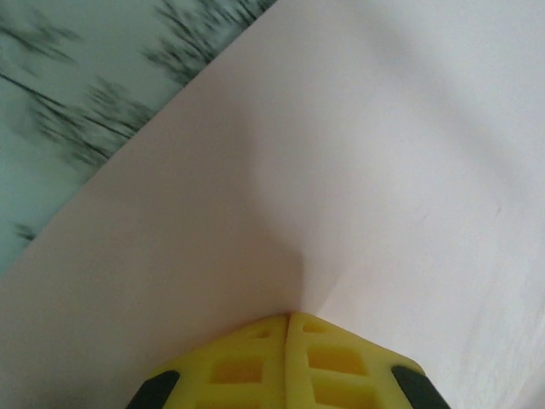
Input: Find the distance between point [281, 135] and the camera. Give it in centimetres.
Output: The depth of point [281, 135] is 7.2 cm.
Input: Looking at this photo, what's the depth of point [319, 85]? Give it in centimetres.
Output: In this image, the depth of point [319, 85] is roughly 7.3 cm.
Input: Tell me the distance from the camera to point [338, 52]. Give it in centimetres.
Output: The depth at point [338, 52] is 7.2 cm.
